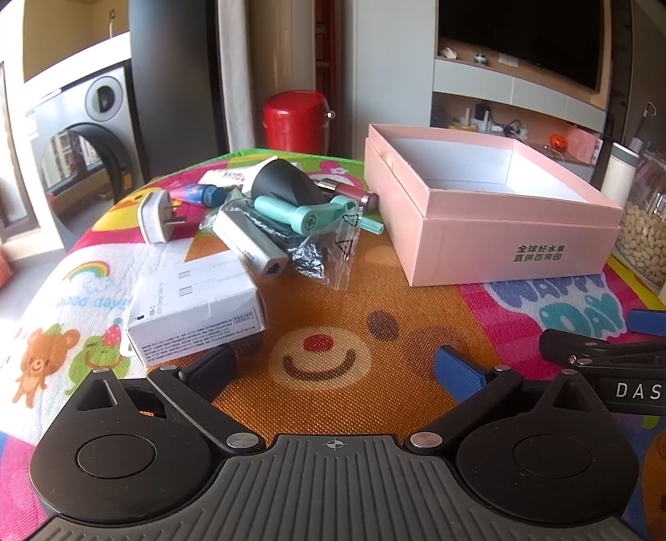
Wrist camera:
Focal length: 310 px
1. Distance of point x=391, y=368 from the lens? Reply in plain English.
It's 156 mm away.
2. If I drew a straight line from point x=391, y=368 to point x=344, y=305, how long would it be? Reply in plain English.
Best guess: 54 mm.
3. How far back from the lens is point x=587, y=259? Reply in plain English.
The depth is 207 mm.
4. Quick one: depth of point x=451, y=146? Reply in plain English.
Point x=451, y=146 sits about 346 mm away.
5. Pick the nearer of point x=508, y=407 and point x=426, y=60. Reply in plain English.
Point x=508, y=407 is nearer the lens.
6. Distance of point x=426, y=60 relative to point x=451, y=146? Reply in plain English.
My estimate is 1552 mm.
